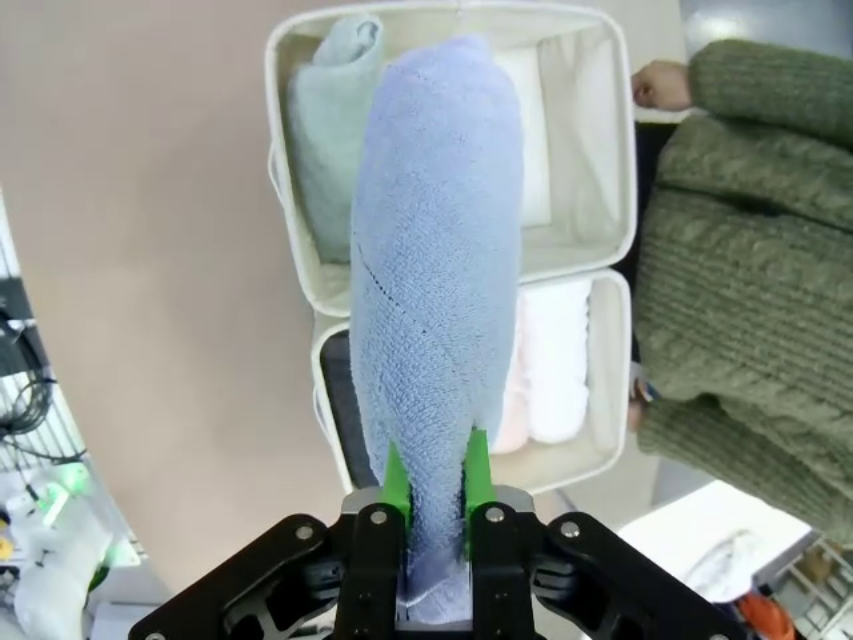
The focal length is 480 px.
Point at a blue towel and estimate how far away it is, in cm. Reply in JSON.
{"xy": [436, 206], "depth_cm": 13.8}
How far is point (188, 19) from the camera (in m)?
0.347
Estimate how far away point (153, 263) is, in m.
0.425
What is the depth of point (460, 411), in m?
0.132
